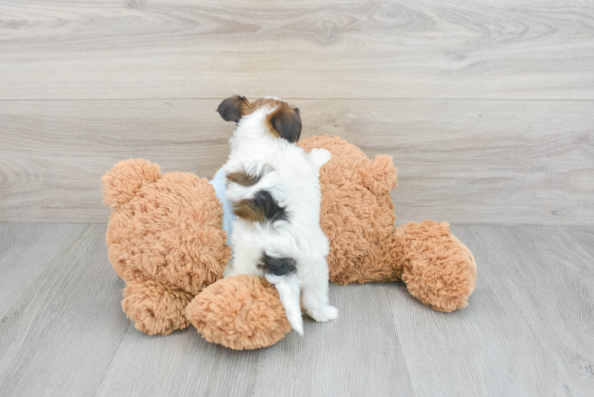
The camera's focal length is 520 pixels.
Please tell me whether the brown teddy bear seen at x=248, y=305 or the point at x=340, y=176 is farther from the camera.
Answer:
the point at x=340, y=176
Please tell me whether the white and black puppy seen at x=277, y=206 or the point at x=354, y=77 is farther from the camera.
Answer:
the point at x=354, y=77
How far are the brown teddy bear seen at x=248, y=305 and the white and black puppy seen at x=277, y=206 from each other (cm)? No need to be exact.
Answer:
Approximately 11 cm.
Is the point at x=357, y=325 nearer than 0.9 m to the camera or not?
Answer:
Yes.
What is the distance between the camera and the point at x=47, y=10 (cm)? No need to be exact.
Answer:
Somewhere near 73 cm.
